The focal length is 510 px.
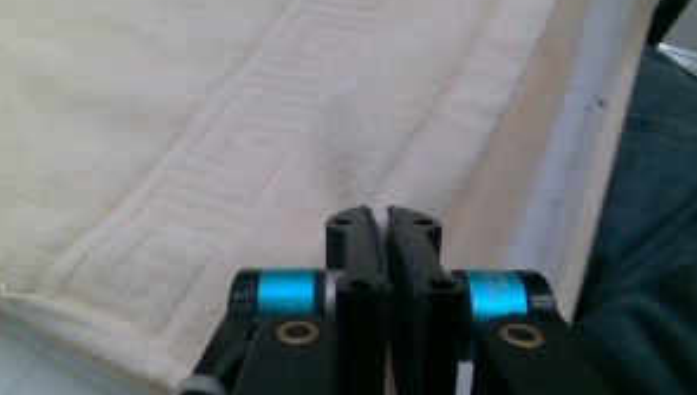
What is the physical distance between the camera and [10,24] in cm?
22.8

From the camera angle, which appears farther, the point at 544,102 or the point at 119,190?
the point at 544,102

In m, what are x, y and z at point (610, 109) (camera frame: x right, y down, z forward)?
(0.101, -0.034, 0.204)

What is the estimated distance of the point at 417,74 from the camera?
0.203m

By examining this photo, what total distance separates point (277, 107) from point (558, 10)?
134mm

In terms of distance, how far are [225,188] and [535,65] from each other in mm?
132

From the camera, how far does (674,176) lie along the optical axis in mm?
289

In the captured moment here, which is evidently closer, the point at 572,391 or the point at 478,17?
the point at 572,391

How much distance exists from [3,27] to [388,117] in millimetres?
179

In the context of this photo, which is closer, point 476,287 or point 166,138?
point 476,287

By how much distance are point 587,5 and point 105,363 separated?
0.800ft

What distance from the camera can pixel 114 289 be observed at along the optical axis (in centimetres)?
15.2

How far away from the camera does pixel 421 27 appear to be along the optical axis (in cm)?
22.3

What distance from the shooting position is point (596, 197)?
0.583 feet

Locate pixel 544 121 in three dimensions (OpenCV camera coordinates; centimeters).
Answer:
(7.3, -2.8, 19.7)

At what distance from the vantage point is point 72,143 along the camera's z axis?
0.187 metres

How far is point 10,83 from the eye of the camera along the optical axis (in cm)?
20.5

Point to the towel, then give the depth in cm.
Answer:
(64, 86), 20.5 cm
